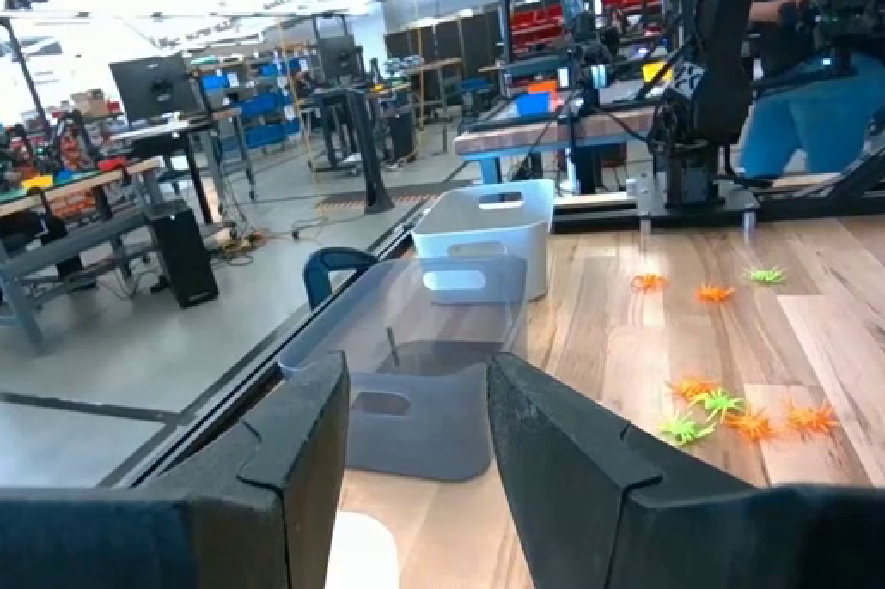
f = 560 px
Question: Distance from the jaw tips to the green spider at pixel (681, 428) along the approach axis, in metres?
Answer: Still 0.202 metres.

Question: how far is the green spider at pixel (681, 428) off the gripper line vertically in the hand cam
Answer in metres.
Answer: You need 0.149 metres down.

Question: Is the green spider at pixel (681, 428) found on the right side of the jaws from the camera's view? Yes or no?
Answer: Yes

